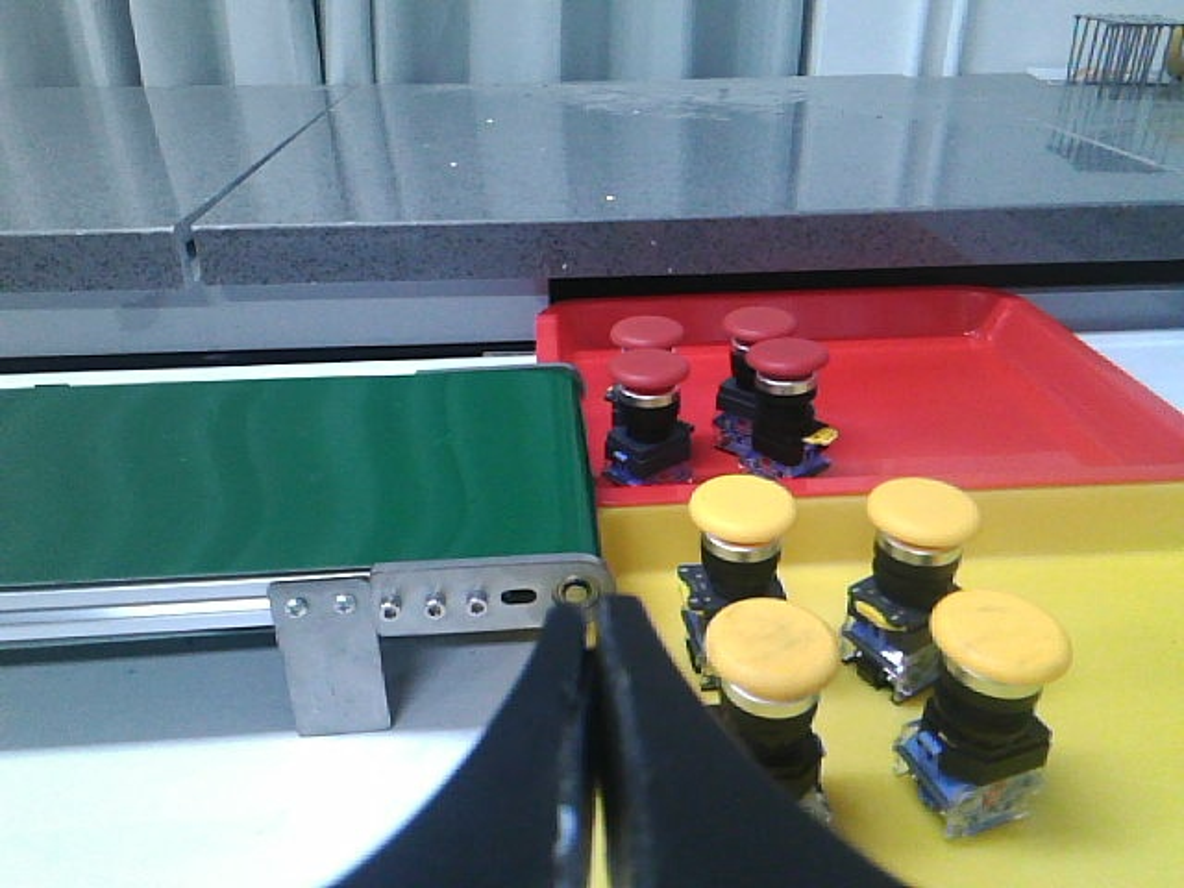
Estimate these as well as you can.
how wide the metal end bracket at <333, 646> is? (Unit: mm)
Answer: about 33 millimetres
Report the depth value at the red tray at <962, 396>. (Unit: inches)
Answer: about 21.8 inches
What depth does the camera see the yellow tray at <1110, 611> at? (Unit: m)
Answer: about 0.381 metres
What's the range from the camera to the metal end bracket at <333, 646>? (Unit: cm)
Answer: about 31.2 centimetres
